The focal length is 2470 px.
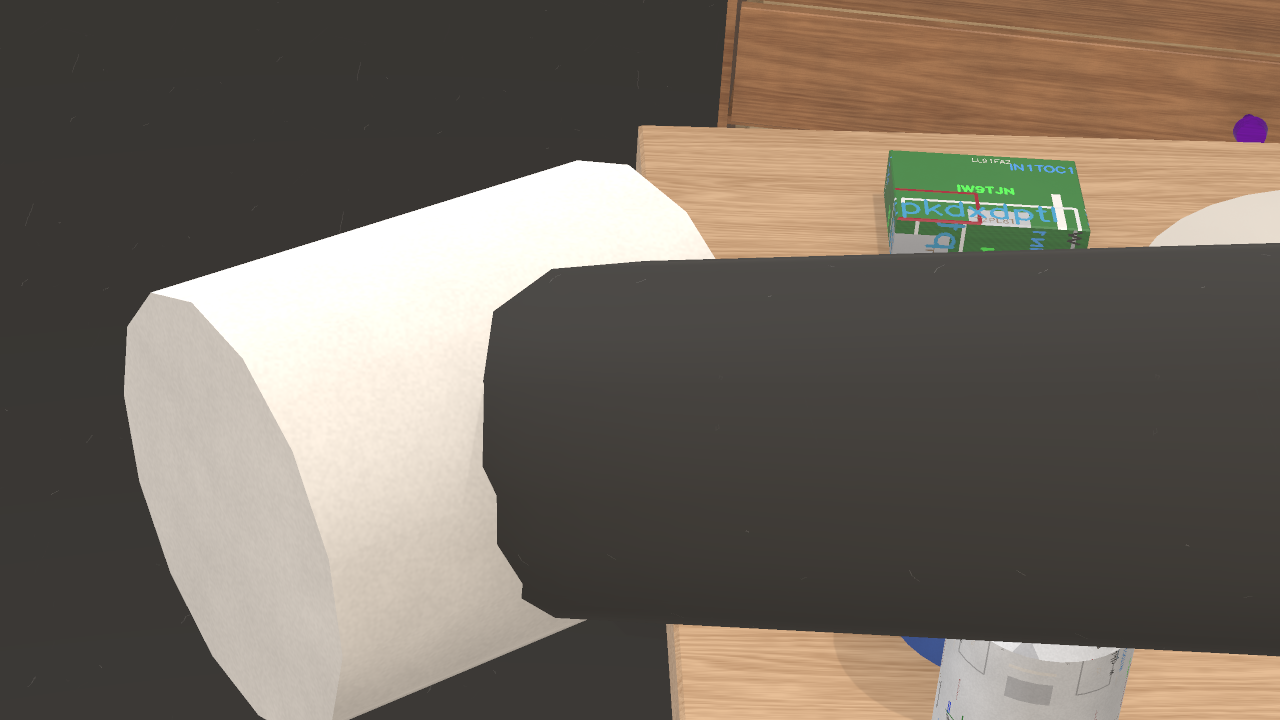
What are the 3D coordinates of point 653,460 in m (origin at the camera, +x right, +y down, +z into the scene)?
(0.002, 0.014, 0.337)

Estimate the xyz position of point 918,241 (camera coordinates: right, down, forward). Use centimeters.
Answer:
(13.6, -5.8, 120.9)

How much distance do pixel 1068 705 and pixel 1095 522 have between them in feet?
1.83

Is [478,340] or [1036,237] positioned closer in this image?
[478,340]

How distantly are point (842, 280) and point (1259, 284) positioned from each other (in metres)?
0.06

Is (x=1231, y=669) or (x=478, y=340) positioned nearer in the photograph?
(x=478, y=340)

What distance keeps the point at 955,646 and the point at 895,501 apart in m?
0.56

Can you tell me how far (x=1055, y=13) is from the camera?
2.03m

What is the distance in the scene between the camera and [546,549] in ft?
1.15

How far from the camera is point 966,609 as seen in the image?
0.33m

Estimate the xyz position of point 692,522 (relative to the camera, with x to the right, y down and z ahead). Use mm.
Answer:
(7, 22, 337)

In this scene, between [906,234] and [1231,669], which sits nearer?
[1231,669]

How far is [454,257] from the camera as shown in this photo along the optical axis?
365 millimetres

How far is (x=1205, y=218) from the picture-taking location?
48.37 inches

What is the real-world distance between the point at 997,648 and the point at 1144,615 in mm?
536

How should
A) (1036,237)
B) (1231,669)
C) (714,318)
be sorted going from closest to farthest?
(714,318) < (1231,669) < (1036,237)

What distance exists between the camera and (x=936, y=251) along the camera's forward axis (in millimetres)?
1212

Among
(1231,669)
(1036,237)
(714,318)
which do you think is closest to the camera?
(714,318)

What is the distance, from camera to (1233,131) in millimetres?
2021

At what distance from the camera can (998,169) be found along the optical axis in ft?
4.08

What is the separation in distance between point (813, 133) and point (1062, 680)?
1.739 ft

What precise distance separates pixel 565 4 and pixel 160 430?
2958mm

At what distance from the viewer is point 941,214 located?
120.7 cm
